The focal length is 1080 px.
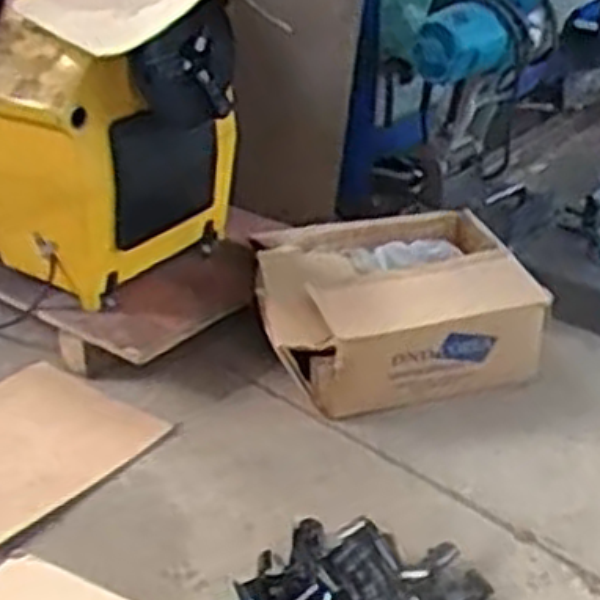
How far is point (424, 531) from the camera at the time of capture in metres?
1.21

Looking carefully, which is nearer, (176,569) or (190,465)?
(176,569)

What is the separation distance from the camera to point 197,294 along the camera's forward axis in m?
1.57

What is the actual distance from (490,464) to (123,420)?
49.0 centimetres

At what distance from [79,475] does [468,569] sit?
1.626 feet

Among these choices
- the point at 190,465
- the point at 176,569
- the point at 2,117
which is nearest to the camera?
the point at 176,569

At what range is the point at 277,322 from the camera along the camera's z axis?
1476mm

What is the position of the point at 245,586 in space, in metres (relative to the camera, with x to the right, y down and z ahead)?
(-0.056, 0.297, 1.104)

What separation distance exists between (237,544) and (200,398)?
300 mm

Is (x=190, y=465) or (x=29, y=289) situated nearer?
(x=190, y=465)

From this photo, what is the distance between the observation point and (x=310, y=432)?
138.6 cm

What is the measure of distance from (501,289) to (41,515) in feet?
2.16

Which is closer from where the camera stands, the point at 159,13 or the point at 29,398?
the point at 159,13

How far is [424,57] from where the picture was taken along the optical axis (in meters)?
1.74

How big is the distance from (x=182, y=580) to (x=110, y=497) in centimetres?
16.7

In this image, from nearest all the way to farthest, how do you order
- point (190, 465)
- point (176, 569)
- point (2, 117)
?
point (176, 569) < point (190, 465) < point (2, 117)

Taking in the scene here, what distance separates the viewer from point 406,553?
1.18 meters

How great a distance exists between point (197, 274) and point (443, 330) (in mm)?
404

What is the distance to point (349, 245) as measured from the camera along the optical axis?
156.8 cm

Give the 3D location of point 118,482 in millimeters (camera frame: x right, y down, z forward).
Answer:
(-223, 225, 1317)

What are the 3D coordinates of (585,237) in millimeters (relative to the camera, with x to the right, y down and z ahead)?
(442, -95, 1677)

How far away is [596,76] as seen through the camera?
8.337 feet

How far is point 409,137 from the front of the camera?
2.02 metres
